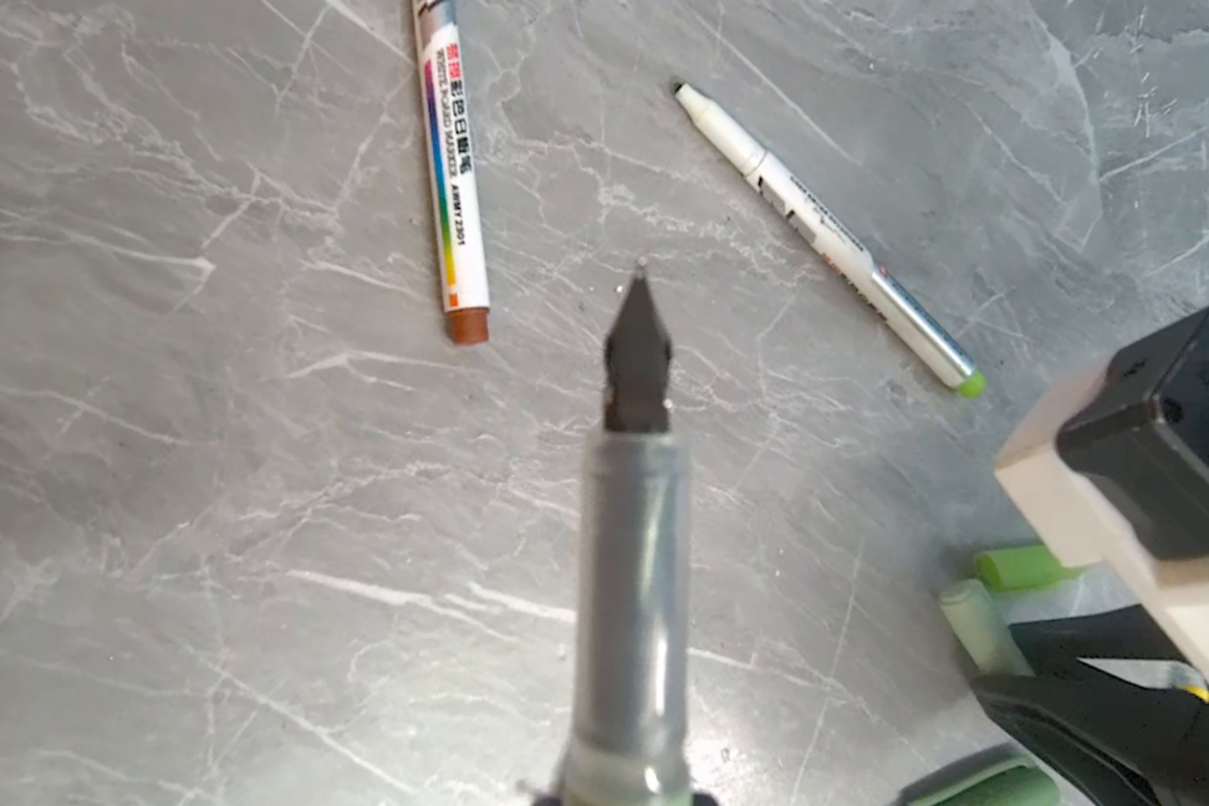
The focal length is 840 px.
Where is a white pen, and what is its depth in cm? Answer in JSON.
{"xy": [715, 123], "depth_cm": 23.4}
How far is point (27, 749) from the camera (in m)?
0.17
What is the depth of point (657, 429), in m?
0.08
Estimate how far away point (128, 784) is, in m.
0.17
